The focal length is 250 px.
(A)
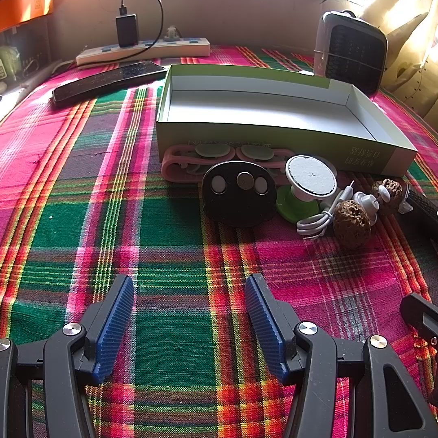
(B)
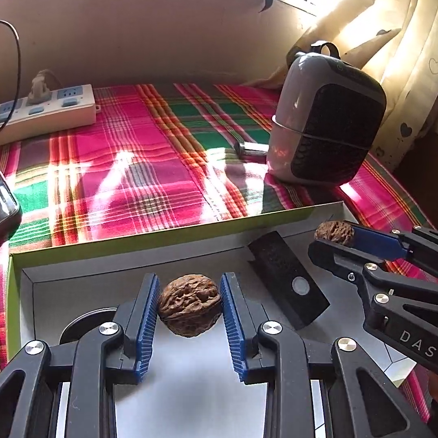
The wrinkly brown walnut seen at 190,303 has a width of 1.1 inches.
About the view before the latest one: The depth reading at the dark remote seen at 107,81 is 11.4 inches.
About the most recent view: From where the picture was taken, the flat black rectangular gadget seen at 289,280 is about 5.6 inches away.
